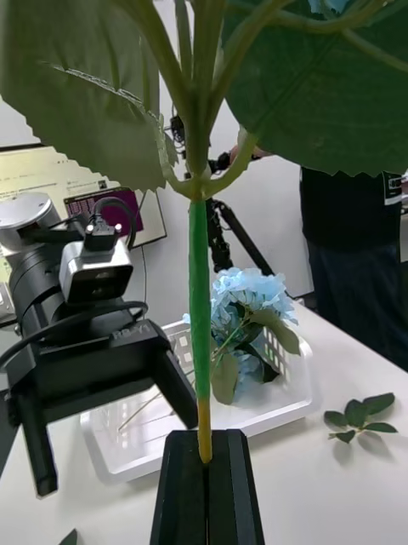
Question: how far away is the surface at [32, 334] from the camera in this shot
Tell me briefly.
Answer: I'd say 23.2 centimetres.

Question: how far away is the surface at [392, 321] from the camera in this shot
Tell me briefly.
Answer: I'd say 108.1 centimetres.

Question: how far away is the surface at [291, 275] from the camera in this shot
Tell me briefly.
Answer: I'd say 258.5 centimetres.

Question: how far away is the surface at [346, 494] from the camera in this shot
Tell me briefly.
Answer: I'd say 41.7 centimetres.

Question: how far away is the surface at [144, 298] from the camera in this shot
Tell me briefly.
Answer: I'd say 230.8 centimetres.

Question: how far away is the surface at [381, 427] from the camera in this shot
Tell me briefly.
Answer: I'd say 46.4 centimetres.

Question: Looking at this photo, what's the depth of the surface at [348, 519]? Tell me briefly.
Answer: I'd say 39.0 centimetres.

